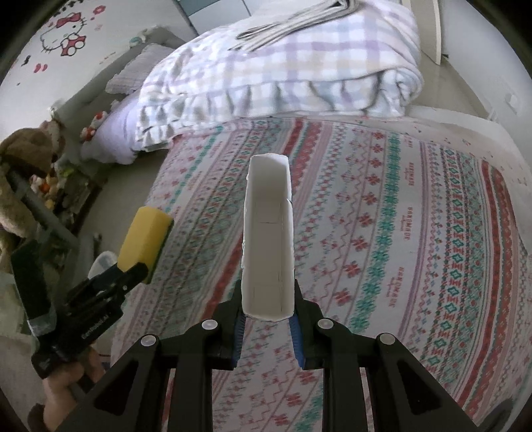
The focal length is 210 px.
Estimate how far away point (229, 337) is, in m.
0.071
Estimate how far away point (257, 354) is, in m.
0.178
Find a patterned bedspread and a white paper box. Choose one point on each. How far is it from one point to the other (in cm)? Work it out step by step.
Patterned bedspread: pixel (409, 245), depth ≈ 17.4 cm
White paper box: pixel (268, 218), depth ≈ 9.3 cm
Offset in the image plane ≈ 14.5 cm
Depth offset = 17.4 - 9.3 = 8.1 cm
Distance = √(offset in the image plane² + depth offset²) = √(14.5² + 8.1²) = 16.6 cm
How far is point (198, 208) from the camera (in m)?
0.286
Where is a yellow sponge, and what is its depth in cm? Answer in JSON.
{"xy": [150, 227], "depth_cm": 20.4}
